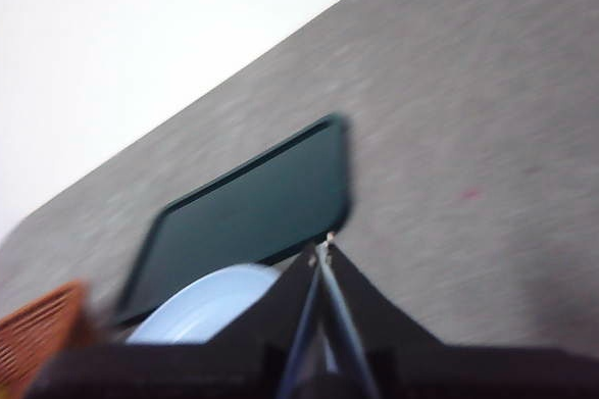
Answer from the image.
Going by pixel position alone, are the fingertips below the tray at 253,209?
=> yes
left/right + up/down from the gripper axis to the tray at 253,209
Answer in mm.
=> left by 63 mm / down by 120 mm
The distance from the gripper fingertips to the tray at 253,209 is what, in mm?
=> around 309 mm
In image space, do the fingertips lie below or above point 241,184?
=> below
